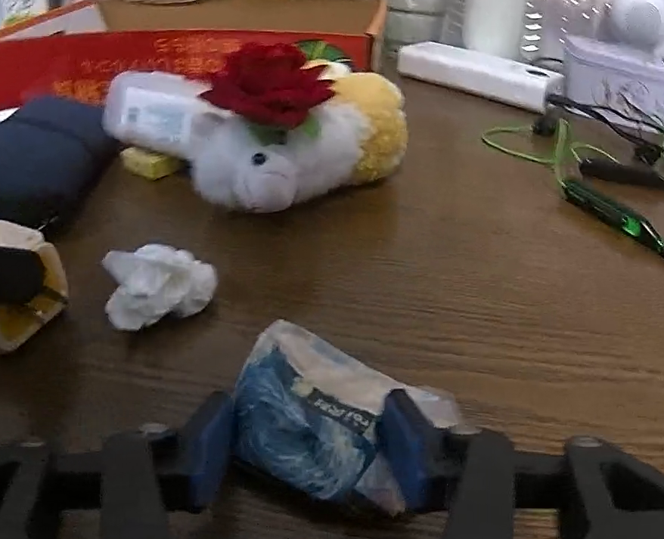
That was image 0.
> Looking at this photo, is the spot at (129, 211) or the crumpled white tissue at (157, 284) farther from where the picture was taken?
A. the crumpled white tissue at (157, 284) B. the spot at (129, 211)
B
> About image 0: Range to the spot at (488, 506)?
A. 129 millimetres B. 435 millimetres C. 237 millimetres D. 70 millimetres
D
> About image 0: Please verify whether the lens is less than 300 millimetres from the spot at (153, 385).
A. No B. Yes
B
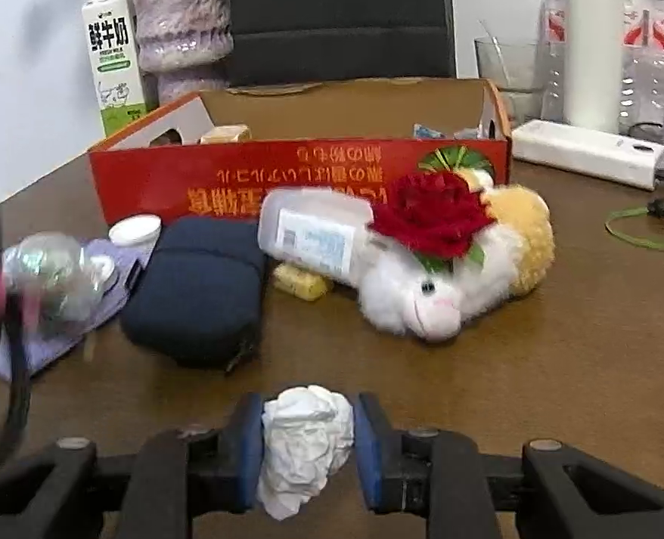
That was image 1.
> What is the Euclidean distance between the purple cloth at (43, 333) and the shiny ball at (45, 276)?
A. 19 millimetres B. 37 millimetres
B
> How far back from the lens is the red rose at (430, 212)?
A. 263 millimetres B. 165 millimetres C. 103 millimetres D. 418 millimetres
A
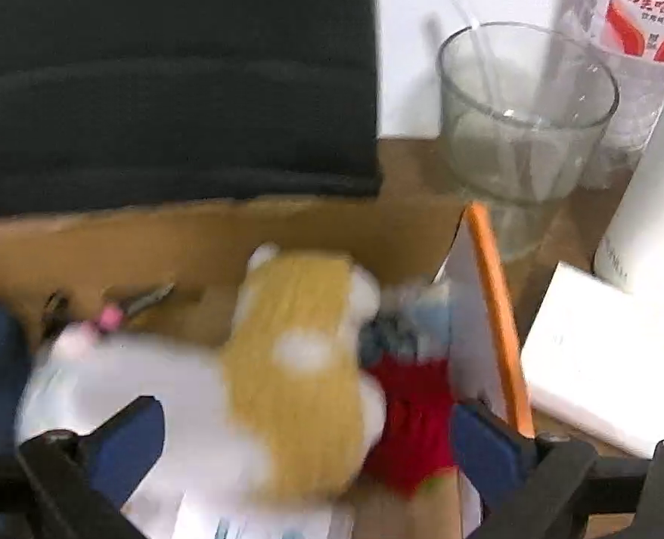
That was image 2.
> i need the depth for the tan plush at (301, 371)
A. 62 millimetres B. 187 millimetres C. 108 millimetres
B
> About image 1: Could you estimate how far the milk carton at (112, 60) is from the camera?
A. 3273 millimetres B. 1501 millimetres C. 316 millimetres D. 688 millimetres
D
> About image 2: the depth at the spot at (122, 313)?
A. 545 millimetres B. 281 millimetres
B
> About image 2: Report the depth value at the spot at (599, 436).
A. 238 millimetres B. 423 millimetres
A
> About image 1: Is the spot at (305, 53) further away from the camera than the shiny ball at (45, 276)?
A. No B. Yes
B
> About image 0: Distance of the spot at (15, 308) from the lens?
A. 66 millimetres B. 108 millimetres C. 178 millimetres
C
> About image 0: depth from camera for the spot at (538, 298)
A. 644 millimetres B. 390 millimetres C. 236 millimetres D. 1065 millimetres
C
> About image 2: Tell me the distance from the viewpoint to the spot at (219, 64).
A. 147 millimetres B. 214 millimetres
B
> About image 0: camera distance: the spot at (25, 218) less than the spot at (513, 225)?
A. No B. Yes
B
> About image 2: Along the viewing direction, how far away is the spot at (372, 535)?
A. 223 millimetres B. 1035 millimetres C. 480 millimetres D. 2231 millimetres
A
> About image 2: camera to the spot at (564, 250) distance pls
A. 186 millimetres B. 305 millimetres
B
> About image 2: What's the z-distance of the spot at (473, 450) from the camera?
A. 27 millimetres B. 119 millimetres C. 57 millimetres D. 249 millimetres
B
